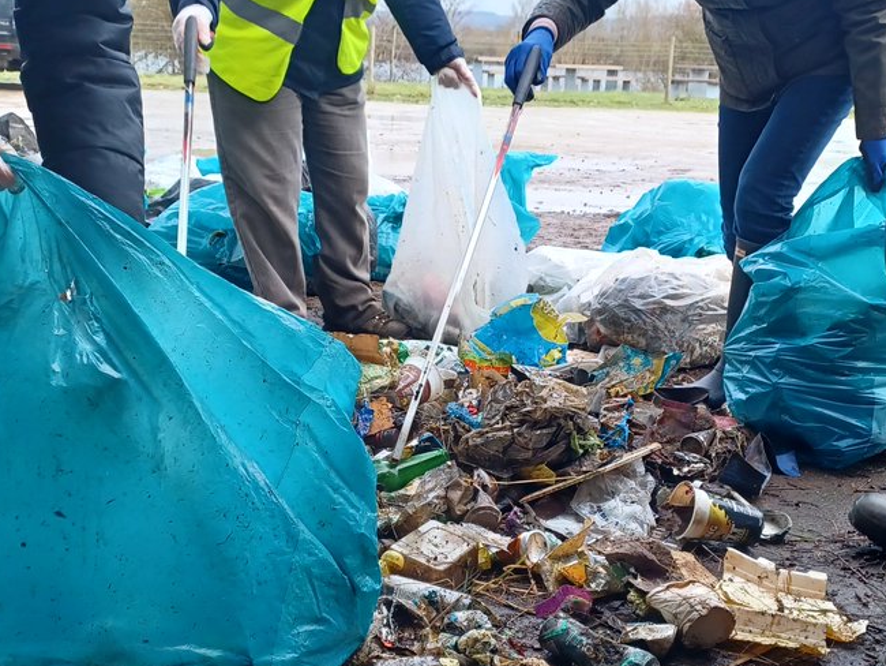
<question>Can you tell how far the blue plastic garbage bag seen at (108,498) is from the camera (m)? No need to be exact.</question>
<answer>The camera is 1.29 m from the blue plastic garbage bag seen at (108,498).</answer>
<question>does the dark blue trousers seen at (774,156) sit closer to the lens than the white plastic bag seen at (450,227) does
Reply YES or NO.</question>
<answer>YES.</answer>
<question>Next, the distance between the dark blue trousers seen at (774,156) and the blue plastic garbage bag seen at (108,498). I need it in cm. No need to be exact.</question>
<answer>~156 cm</answer>
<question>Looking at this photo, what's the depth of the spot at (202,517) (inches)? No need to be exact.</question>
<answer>I'd estimate 51 in.</answer>
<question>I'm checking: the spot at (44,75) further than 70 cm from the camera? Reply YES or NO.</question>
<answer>YES.</answer>
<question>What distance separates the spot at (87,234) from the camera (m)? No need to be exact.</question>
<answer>That's 1.33 m.</answer>
